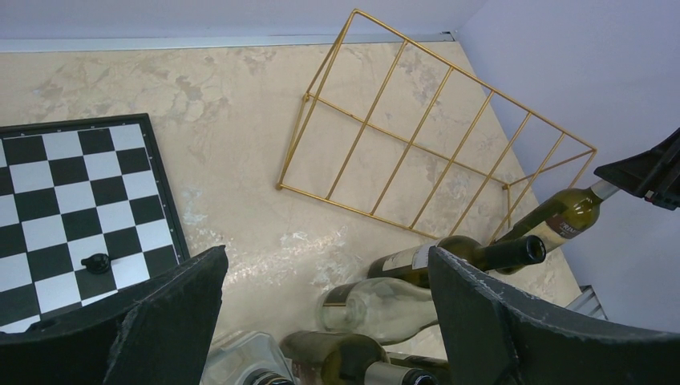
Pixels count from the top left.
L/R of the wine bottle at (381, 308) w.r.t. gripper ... right
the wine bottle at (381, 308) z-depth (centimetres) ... 39
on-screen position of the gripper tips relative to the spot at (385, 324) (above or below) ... above
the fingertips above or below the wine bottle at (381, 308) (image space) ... above
